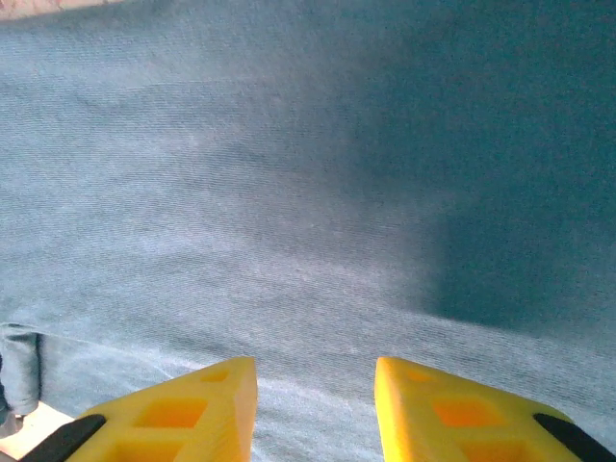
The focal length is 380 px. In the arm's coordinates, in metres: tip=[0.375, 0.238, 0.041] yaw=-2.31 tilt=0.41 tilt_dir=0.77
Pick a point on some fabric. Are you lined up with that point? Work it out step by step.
Fabric: pixel (313, 188)
Spot straight below the gripper: (350, 311)
Offset right in the image ≈ -0.011 m
Offset up in the image ≈ 0.039 m
Image right, in the arm's axes = (cos(yaw), sin(yaw)) = (cos(-2.31), sin(-2.31)) = (-0.674, -0.739)
Image up, in the arm's axes = (-sin(yaw), cos(yaw)) = (0.739, -0.674)
Move = offset right × image right + offset up × image up = -0.011 × (-0.674, -0.739) + 0.039 × (0.739, -0.674) = (0.036, -0.018) m
Target = tip + move = (0.375, 0.238) + (0.036, -0.018) = (0.411, 0.220) m
Distance to move = √(0.036² + (-0.018)²) = 0.040 m
Lined up (within 0.02 m)? 0.040 ≥ 0.02, so no
